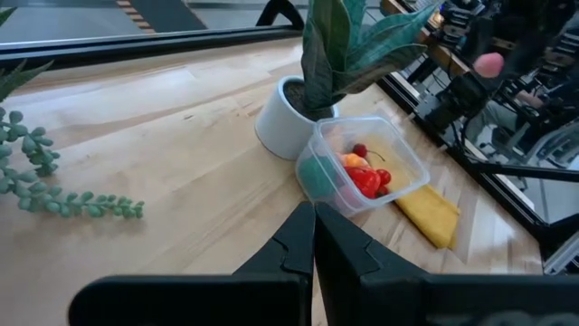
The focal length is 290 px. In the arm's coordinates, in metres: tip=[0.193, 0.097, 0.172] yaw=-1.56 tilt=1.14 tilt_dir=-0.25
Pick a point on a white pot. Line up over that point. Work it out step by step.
White pot: pixel (288, 119)
Spot straight below the gripper: below the image
Error right in the image ≈ 0.056 m
Error up in the image ≈ 0.226 m
Image right, in the arm's axes = (cos(yaw), sin(yaw)) = (cos(-1.56), sin(-1.56)) = (0.011, -1.000)
Image up, in the arm's axes = (-sin(yaw), cos(yaw)) = (1.000, 0.011)
Move = error right × image right + error up × image up = 0.056 × (0.011, -1.000) + 0.226 × (1.000, 0.011) = (0.227, -0.054) m
New position = tip + move = (0.193, 0.097) + (0.227, -0.054) = (0.420, 0.043) m
Distance to move = √(0.227² + (-0.054)²) = 0.233 m
Lined up before moving (within 0.02 m)? 0.233 ≥ 0.02, so no
